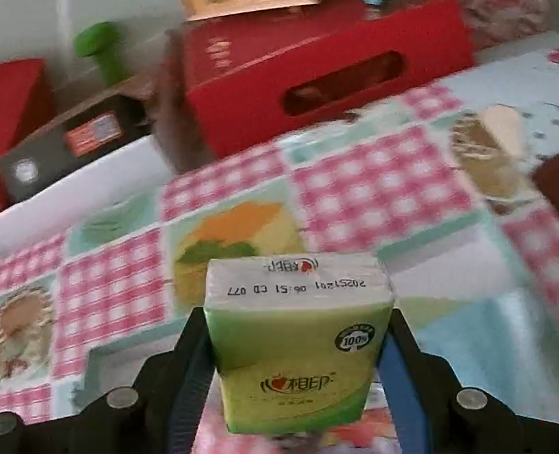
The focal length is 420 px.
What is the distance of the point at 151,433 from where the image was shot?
2.74 inches

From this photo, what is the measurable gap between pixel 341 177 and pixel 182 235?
5.62 inches

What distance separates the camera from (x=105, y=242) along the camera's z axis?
38.5 centimetres

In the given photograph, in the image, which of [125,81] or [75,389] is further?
[125,81]

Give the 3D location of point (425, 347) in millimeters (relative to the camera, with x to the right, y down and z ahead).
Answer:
(78, 65, 211)

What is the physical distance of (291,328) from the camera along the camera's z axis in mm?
101

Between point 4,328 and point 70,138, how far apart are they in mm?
218

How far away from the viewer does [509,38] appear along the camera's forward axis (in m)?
0.50

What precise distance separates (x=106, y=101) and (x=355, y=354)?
1.308 ft

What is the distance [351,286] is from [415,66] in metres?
0.41

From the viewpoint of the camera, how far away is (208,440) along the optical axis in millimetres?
208

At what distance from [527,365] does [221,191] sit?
28.2 cm

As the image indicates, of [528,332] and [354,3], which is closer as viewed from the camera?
[528,332]

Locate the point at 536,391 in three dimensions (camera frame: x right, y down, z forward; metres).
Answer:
(0.119, 0.079, 0.159)

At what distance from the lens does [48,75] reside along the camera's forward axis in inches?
24.71

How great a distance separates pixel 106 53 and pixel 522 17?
0.63 m

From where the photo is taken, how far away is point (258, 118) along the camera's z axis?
451 mm

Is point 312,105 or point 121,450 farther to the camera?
point 312,105

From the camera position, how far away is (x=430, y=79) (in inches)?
17.55

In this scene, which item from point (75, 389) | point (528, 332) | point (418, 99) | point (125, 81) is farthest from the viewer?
point (125, 81)

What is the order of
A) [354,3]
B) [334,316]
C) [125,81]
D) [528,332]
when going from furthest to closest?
[125,81] > [354,3] > [528,332] > [334,316]

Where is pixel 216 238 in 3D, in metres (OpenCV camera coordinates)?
(-0.051, 0.009, 0.342)

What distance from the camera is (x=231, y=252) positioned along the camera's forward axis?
0.33m
